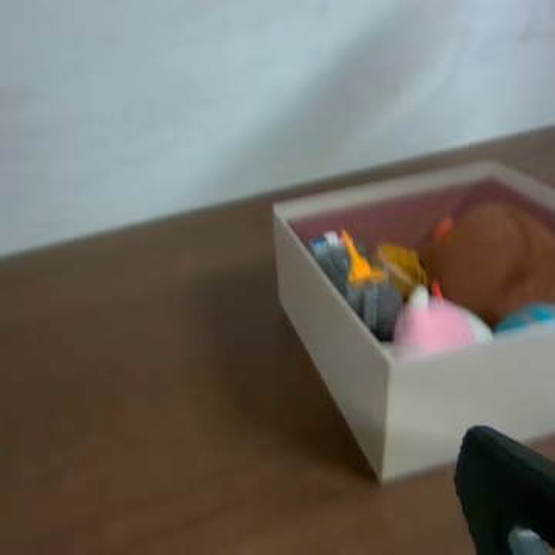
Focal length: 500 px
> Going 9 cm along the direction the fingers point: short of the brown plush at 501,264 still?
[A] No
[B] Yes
B
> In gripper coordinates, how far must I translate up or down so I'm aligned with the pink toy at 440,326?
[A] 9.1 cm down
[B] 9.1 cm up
A
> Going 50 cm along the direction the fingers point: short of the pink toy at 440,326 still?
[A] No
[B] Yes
A
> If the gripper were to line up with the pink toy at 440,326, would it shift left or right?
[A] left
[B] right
B
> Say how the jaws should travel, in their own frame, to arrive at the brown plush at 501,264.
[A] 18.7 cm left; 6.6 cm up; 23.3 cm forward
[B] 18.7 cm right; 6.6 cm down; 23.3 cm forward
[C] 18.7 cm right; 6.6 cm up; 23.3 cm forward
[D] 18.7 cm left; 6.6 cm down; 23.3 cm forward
B
